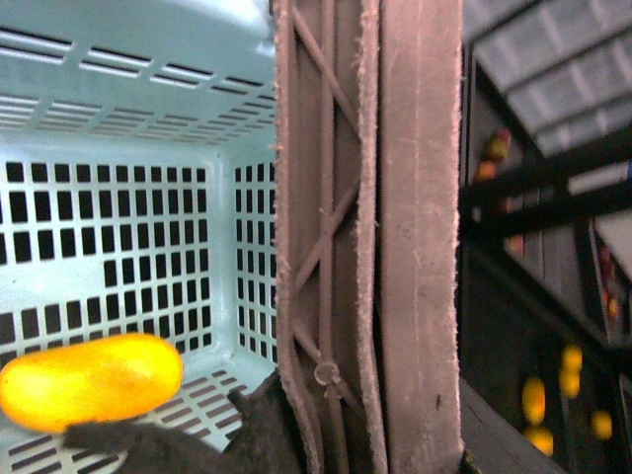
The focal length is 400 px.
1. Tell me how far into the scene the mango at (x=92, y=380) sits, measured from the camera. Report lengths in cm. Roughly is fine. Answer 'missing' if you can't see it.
27
